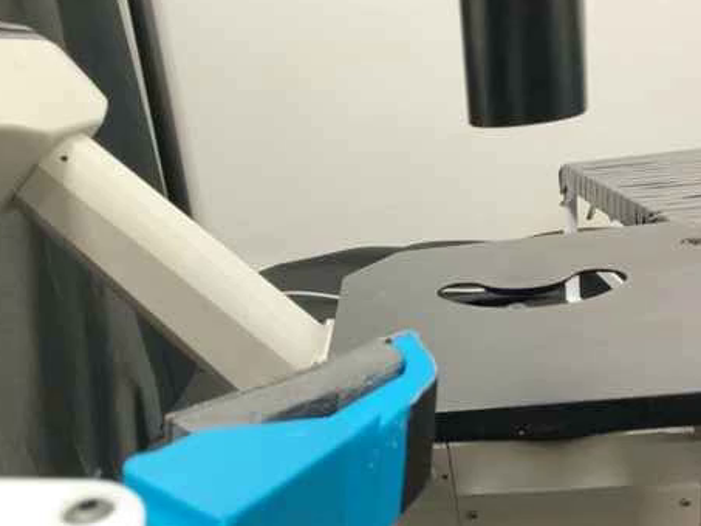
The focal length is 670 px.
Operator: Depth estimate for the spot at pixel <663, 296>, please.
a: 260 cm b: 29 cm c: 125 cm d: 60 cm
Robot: b
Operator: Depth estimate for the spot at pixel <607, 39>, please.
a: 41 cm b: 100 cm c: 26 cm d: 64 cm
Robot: b
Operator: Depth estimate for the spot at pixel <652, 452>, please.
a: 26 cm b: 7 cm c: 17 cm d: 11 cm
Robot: a
